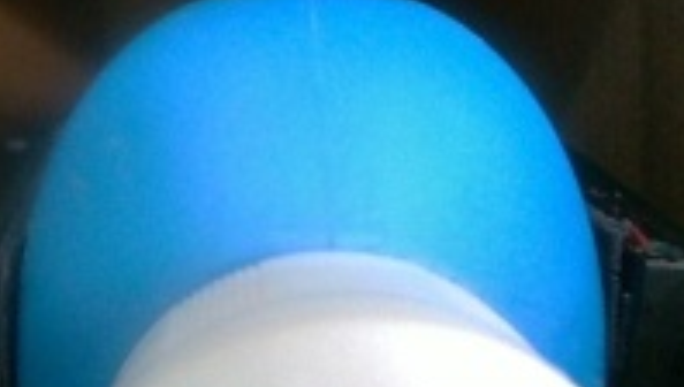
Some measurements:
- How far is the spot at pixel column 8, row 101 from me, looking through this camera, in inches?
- 4.4in.
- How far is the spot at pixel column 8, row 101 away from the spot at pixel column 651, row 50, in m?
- The distance is about 0.090m.
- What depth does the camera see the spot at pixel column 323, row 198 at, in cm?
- Somewhere near 6.8cm.
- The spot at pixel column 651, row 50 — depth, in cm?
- Roughly 8.1cm.
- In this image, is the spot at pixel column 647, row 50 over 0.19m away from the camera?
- no
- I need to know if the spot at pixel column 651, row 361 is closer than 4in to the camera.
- yes
